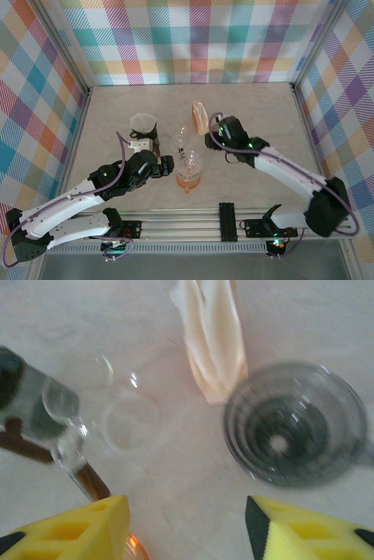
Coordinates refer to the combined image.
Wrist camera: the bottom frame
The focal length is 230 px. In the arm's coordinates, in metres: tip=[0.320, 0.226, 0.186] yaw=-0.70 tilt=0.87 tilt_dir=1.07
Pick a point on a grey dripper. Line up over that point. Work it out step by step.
Grey dripper: at (295, 432)
Going straight down, the gripper lands at: (225, 511)
Offset right in the picture ≈ 0.080 m
Offset up in the picture ≈ 0.076 m
Picture right, in the arm's axes = (cos(yaw), sin(yaw)) = (cos(-0.70), sin(-0.70)) = (0.765, -0.644)
Picture up, in the arm's axes = (-sin(yaw), cos(yaw)) = (0.644, 0.765)
Move = offset right × picture right + offset up × picture up = 0.080 × (0.765, -0.644) + 0.076 × (0.644, 0.765) = (0.110, 0.007) m
New position = tip + move = (0.320, 0.226) + (0.110, 0.007) = (0.430, 0.233) m
Length of the move = √(0.110² + 0.007²) = 0.110 m
Lined up to begin with (within 0.02 m)? 0.110 ≥ 0.02, so no
